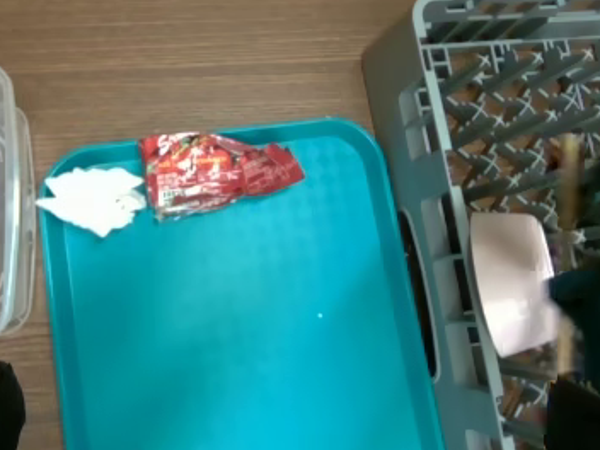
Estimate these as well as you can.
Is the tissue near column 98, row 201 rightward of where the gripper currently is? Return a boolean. False
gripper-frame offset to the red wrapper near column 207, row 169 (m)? Left: 0.068 meters, down: 0.114 meters, forward: 0.363 meters.
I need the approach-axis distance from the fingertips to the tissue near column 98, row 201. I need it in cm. 33.1 centimeters.
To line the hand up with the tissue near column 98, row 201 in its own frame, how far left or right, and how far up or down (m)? Left: 0.154 meters, down: 0.129 meters.
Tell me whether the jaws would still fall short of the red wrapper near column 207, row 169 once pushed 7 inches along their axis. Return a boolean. True
